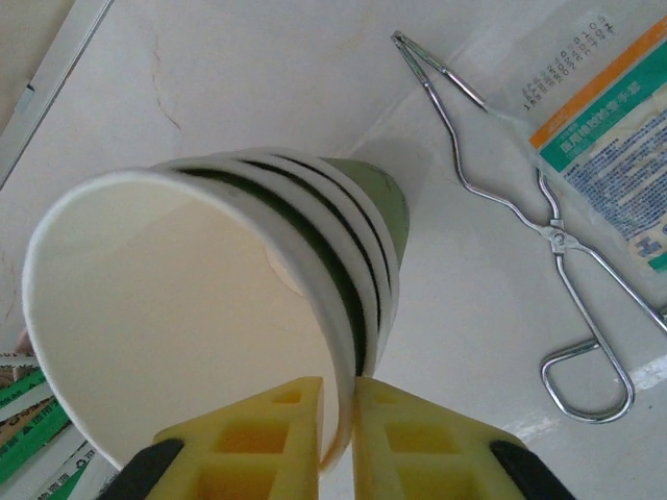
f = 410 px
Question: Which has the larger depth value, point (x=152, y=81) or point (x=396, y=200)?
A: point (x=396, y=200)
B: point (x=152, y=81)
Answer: B: point (x=152, y=81)

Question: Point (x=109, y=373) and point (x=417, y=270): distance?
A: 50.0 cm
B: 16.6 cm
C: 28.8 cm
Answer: B: 16.6 cm

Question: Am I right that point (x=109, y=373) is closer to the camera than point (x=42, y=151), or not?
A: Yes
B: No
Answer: A: Yes

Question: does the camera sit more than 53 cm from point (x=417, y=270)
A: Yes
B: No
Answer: B: No

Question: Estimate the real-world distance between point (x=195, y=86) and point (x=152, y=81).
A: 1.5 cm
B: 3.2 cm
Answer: B: 3.2 cm

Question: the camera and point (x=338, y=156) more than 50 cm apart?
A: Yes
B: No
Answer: B: No

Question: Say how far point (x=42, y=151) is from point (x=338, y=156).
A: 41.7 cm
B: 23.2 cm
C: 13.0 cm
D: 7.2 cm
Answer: B: 23.2 cm

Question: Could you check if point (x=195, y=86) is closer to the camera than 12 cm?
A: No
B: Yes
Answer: A: No

